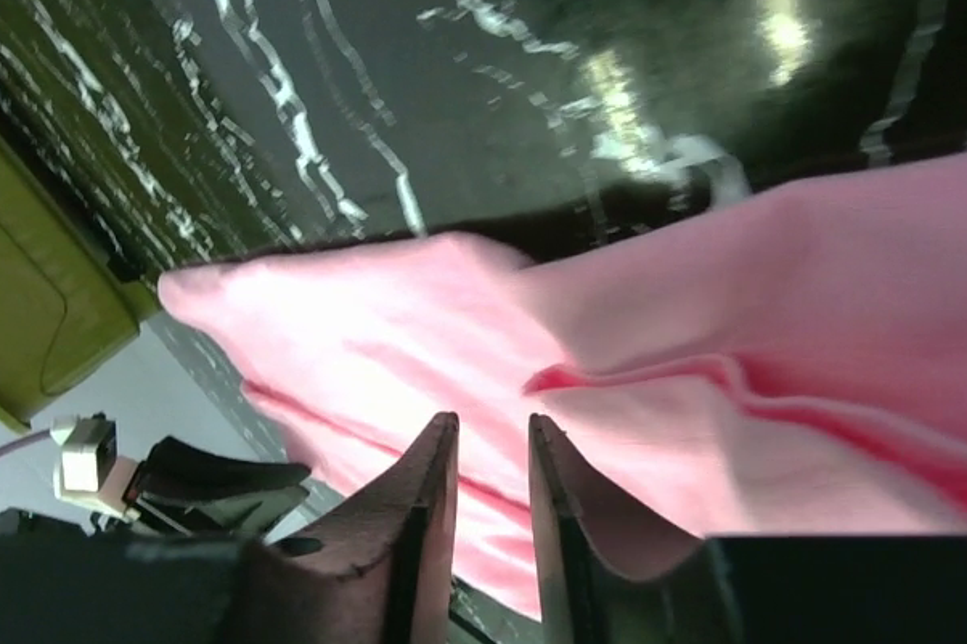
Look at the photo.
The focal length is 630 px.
Prompt: In the left-right direction, how far is the pink cloth at 779,363 from the fingers? Use a full sentence.
Response: The lateral offset of the pink cloth at 779,363 from the gripper fingertips is 5.4 cm to the right.

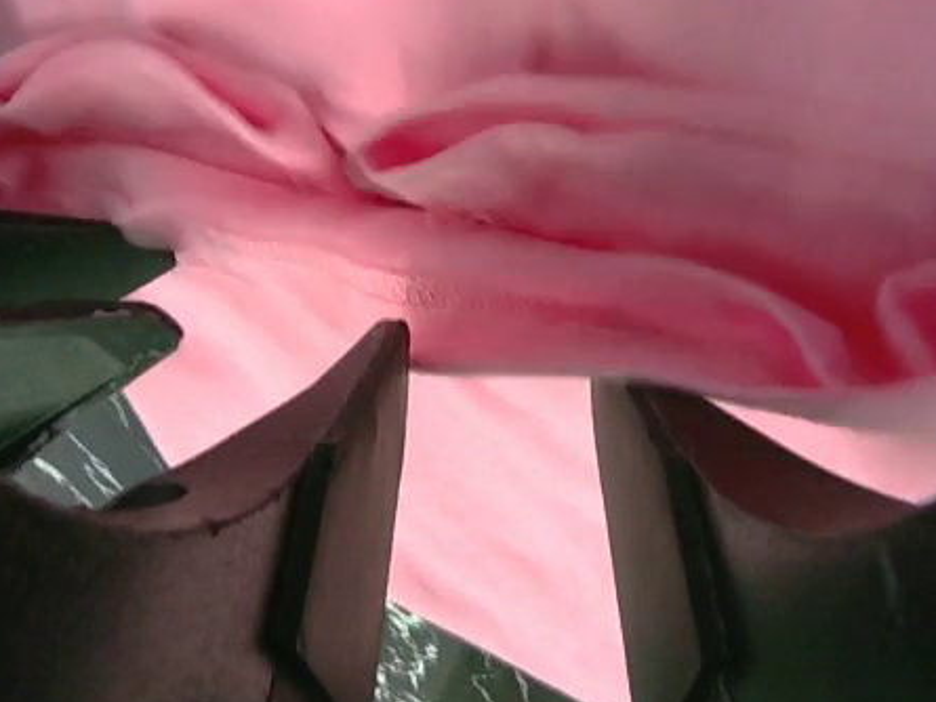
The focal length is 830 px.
Prompt: In the left-right direction, how far is the pink cloth at 669,51 from the fingers? Use a full sentence.
Response: The lateral offset of the pink cloth at 669,51 from the gripper fingertips is 2.5 cm to the right.

